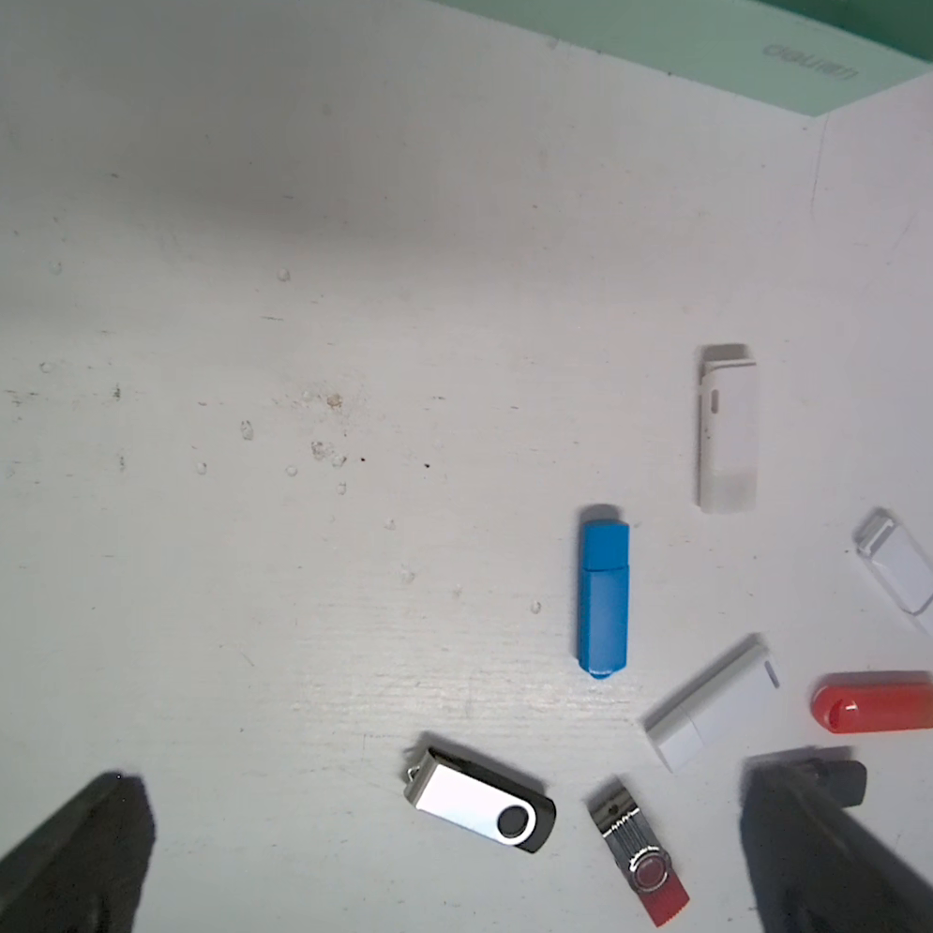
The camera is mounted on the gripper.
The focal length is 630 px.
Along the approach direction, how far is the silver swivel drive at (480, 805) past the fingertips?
8.1 cm in the pointing direction.
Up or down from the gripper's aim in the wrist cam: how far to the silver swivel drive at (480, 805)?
Looks like 11.8 cm down.
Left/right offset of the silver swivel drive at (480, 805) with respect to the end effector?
Something like 0.9 cm right.
